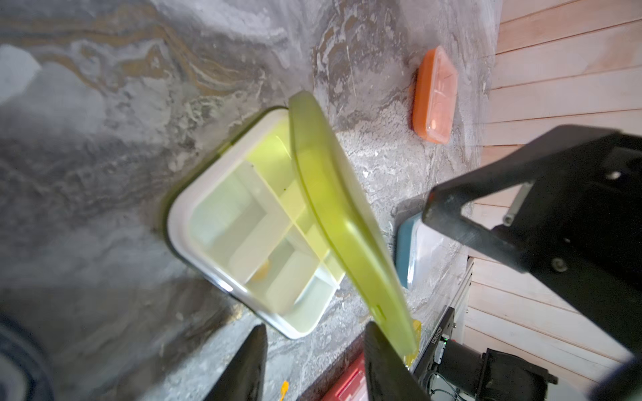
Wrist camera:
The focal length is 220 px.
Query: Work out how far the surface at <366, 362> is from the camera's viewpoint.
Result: 9.0 centimeters
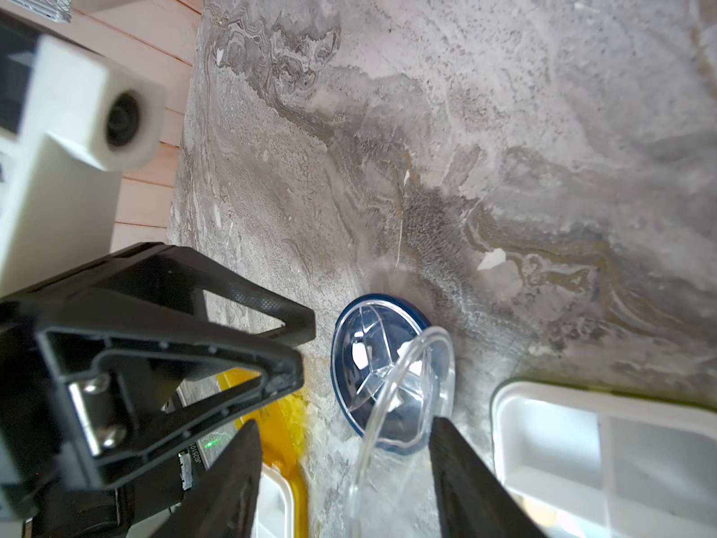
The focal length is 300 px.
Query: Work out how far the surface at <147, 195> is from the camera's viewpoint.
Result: 46.5 centimeters
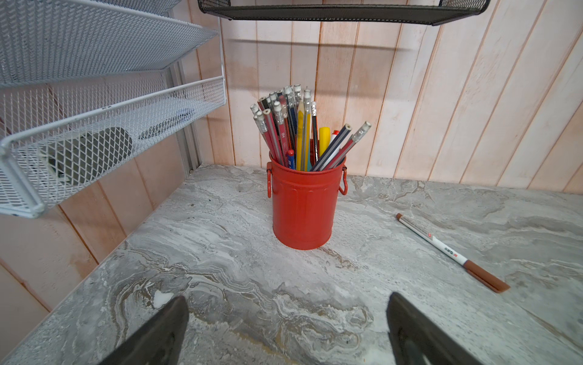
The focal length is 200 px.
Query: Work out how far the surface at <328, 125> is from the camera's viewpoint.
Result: 44.2 centimeters
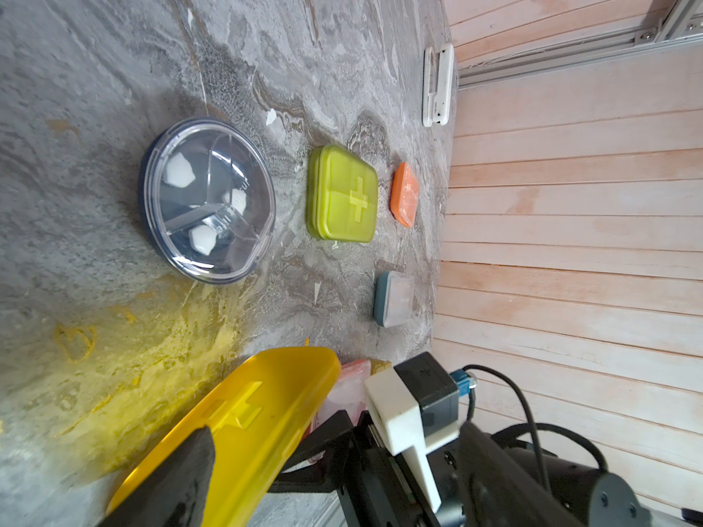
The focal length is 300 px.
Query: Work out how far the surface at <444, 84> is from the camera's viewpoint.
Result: 46.9 centimeters
